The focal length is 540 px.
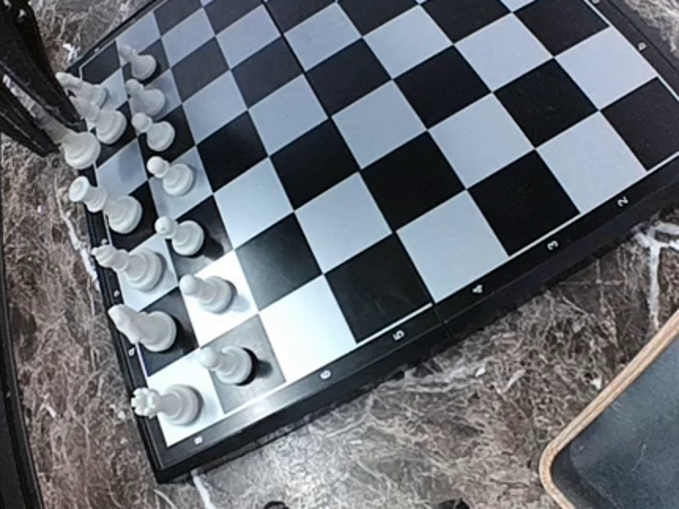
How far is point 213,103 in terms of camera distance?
0.261 meters

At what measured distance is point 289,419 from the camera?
0.661 ft

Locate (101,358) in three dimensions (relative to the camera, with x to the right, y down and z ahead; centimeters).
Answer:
(-12.5, 5.4, 26.2)

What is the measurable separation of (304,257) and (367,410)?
0.216ft

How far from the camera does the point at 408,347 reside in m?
0.193

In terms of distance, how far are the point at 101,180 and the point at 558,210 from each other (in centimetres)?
23.1

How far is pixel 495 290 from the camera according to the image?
0.187 metres

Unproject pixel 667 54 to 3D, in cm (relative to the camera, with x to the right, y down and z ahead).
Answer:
(13.5, -8.3, 18.5)

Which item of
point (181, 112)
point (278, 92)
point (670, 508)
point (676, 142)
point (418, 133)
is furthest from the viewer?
point (181, 112)

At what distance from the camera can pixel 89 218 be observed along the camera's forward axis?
272mm

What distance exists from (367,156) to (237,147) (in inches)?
2.59

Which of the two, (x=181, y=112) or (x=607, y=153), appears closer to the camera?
(x=607, y=153)

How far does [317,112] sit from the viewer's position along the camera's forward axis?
236mm

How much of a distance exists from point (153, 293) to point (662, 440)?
0.222 m

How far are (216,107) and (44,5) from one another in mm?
299

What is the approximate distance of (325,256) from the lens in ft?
0.703

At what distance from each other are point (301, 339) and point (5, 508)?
230mm

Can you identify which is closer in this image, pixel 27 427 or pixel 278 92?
pixel 278 92

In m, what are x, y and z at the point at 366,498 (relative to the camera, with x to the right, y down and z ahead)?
(0.010, 0.095, 0.196)

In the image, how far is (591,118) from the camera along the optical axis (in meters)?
0.191

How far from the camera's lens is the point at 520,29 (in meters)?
0.212

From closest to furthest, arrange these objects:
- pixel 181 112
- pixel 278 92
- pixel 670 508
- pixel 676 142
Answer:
pixel 670 508
pixel 676 142
pixel 278 92
pixel 181 112

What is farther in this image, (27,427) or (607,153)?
(27,427)
